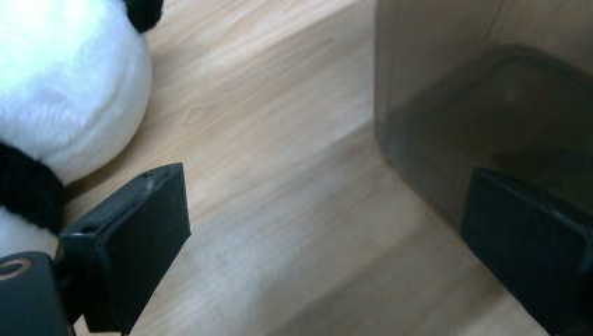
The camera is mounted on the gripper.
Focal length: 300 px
Which of these two is further from the camera: the spot at (504, 227), the spot at (258, 213)?
=> spot at (258, 213)
Which of these two is further from the camera: the spot at (572, 227), the spot at (420, 255)?
=> spot at (420, 255)
Which of these two is further from the camera: the spot at (340, 39), the spot at (527, 212)?
=> spot at (340, 39)
What is the true 3D distance from the spot at (527, 212) to the spot at (572, 227)? In inches, please. Number only.
=> 0.4
What's the camera's distance to the spot at (537, 226)? In inches, please. Number only.
=> 2.7
Tell me the distance between the spot at (340, 39) and the spot at (420, 255). In inches, please. Number only.
=> 5.8
